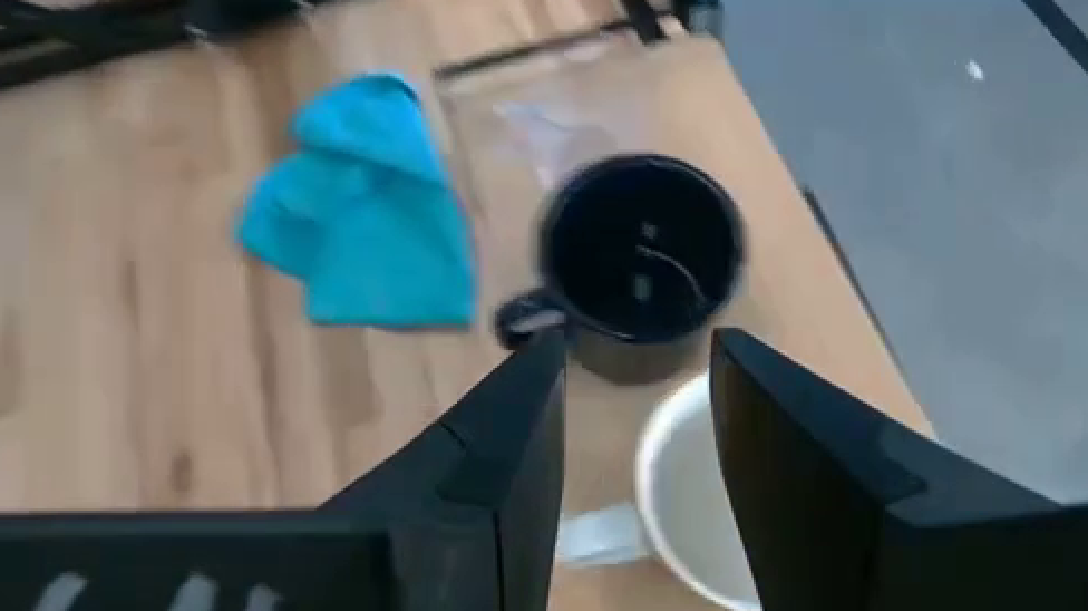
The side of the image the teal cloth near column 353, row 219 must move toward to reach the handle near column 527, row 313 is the right.
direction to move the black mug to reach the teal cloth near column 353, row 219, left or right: left
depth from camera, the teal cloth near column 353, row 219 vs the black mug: farther
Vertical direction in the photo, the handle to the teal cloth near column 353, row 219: up.
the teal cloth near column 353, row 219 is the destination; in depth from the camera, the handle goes farther
